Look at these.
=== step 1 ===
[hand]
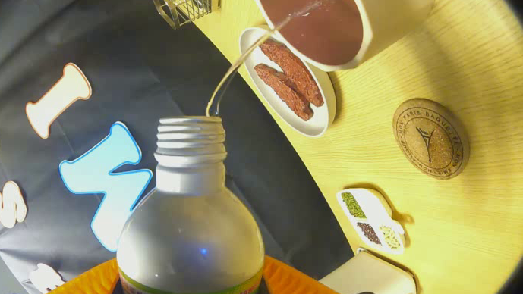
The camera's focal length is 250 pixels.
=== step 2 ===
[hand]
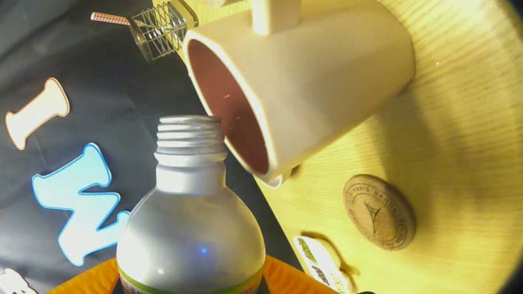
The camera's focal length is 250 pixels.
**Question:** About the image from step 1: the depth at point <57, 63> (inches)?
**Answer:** 22.1

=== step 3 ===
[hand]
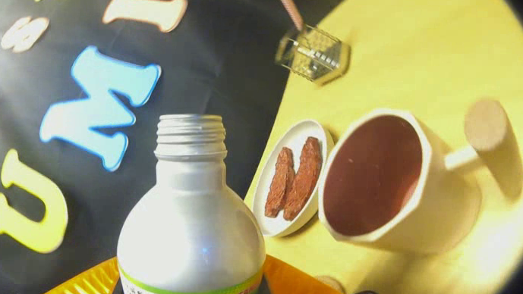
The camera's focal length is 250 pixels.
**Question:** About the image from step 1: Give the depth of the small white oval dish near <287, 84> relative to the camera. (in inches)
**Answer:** 14.7

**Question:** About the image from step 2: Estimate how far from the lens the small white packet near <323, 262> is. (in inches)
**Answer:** 14.4

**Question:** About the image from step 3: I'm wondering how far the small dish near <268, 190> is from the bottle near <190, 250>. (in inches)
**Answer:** 13.0

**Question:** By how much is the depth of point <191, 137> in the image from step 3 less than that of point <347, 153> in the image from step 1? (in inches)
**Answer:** 11.1

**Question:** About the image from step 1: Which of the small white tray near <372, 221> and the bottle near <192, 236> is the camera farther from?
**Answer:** small white tray

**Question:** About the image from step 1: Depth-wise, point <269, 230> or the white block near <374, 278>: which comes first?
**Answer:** white block near <374, 278>

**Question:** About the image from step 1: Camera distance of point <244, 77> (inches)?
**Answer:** 22.9

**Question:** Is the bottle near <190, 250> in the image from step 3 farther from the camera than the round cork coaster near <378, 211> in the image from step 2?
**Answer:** No.

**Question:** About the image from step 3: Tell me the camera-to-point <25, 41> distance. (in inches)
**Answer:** 19.4

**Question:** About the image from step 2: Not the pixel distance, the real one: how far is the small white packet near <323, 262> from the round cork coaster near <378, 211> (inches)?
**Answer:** 9.2

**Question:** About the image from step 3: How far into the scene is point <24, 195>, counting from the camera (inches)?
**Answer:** 17.6

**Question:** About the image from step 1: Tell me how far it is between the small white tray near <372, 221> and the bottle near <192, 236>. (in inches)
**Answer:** 15.4

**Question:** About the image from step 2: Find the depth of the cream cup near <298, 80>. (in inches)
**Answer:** 2.9

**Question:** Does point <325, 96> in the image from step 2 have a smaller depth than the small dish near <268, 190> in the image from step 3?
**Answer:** Yes.

